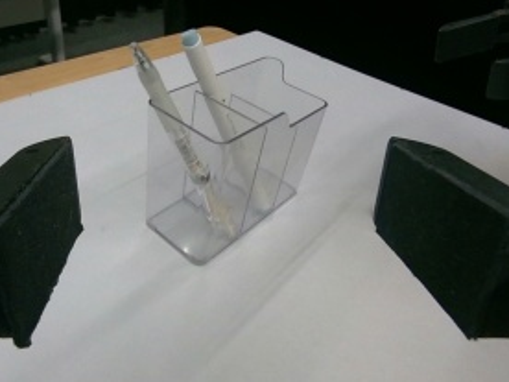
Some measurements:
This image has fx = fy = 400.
Tell me the distance between the camera and the organizer. The organizer sits 24.7 cm from the camera.
Is the organizer's width bigger than 10 cm? Yes.
